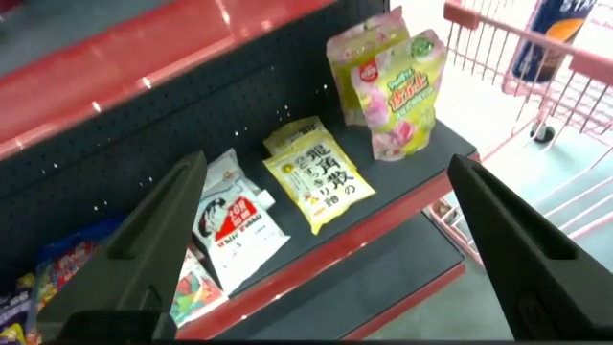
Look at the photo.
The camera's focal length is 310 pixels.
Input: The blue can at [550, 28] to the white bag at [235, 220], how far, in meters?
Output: 0.572 metres
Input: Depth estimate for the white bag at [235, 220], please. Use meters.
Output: 0.550 metres
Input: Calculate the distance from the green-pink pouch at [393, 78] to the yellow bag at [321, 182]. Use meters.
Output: 0.214 metres
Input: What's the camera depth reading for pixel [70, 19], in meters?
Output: 0.206 metres
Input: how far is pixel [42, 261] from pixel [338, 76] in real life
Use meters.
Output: 0.655 metres
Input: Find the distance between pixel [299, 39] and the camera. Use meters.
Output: 0.600 metres
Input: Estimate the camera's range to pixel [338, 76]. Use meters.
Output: 0.579 metres
